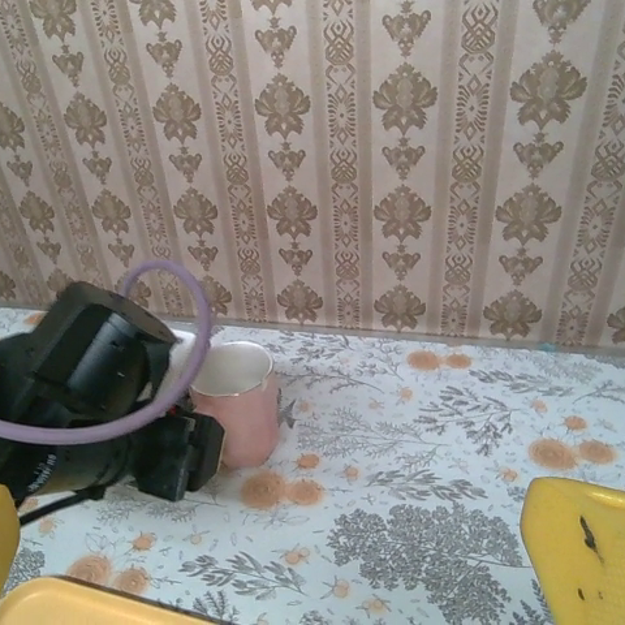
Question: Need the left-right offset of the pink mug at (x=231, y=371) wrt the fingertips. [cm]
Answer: Left by 3.0 cm

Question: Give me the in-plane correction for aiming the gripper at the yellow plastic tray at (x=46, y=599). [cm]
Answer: Left by 17.9 cm and down by 32.0 cm

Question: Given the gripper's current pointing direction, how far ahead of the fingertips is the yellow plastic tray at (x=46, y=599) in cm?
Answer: 20.9 cm

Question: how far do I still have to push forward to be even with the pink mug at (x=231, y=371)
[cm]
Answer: 37.2 cm

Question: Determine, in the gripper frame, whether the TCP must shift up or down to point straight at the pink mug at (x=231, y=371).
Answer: Down

